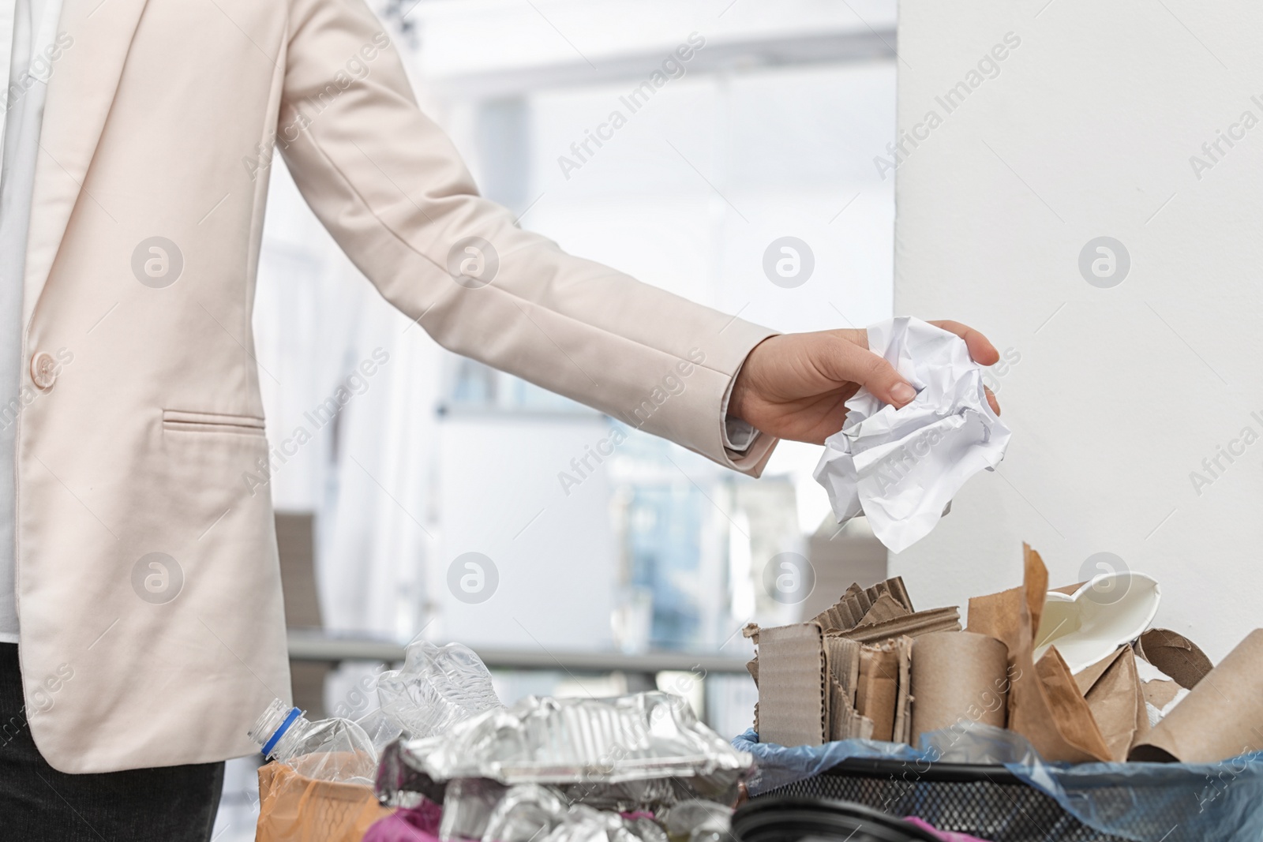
Q1. From where this photo was taken, how far away is the cardboard tube at (957, 681)?
A1. 30.8 inches

Q2. Tell me which of the clear plastic bottle at (315, 745) and the surface at (293, 101) sits nearer to the lens.
A2. the clear plastic bottle at (315, 745)

Q3. Farther one, the shirt cuff at (736, 425) or the brown paper bag at (1043, 681)?
A3. the shirt cuff

